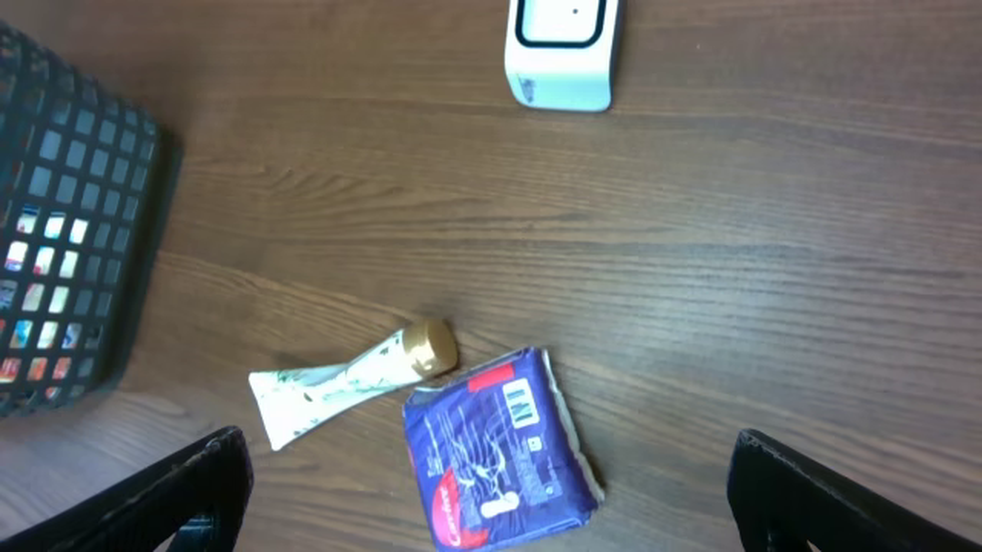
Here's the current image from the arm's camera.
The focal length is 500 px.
distance camera the purple pack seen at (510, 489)
(in m) Answer in JSON. Answer: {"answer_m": 0.355}
Q: in the gripper's own frame, how should the end effector translate to align with the purple pack, in m? Answer in JSON. Use signs: + is right and down. Answer: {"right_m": 0.016, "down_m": 0.217}
